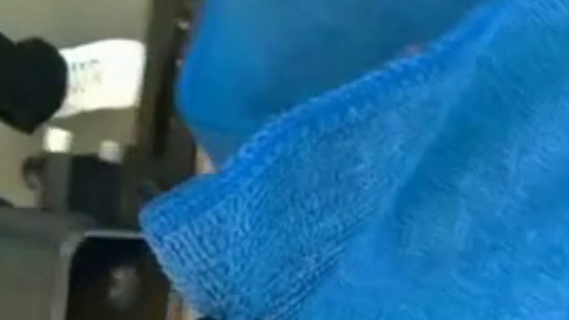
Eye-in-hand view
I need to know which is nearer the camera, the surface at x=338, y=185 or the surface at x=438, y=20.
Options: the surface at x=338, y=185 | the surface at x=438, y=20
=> the surface at x=338, y=185
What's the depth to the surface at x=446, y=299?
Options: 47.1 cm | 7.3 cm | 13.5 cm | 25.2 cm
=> 13.5 cm
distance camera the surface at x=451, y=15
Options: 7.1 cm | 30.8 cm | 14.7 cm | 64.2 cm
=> 14.7 cm
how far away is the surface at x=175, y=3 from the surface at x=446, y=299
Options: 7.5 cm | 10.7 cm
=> 10.7 cm
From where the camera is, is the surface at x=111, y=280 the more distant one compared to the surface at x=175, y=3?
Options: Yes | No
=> No
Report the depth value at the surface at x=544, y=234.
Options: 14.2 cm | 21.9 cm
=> 14.2 cm
